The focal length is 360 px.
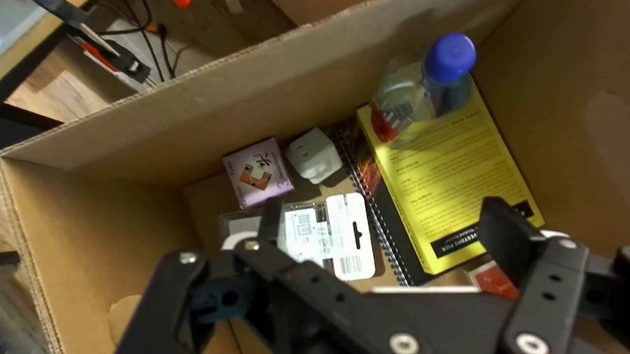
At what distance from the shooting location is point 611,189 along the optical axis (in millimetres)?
298

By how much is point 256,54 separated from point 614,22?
234 millimetres

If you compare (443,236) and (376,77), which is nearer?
(376,77)

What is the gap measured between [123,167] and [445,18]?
28.1 cm

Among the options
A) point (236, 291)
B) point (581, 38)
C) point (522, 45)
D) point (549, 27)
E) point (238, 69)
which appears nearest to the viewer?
point (236, 291)

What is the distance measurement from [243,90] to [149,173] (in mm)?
153

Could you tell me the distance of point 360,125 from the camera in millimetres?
449

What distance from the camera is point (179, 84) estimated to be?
20.8 centimetres

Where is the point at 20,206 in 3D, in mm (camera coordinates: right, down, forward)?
(-164, 16, 200)

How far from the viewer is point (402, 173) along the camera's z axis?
41.4 centimetres

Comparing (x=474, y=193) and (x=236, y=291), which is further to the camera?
(x=474, y=193)

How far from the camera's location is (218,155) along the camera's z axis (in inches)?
15.20

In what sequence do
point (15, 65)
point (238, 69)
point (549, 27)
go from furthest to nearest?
point (15, 65), point (549, 27), point (238, 69)

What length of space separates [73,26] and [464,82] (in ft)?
1.126

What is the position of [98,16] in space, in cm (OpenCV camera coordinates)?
(-81.2, -59.9, 134.2)

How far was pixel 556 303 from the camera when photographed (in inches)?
3.29

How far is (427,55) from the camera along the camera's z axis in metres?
0.250

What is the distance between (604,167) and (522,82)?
0.105 m

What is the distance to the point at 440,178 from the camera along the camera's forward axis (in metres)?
0.412

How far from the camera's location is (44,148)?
0.696ft

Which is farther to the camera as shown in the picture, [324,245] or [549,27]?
[324,245]

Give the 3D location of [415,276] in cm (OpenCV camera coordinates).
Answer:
(11.7, 11.8, 43.2)
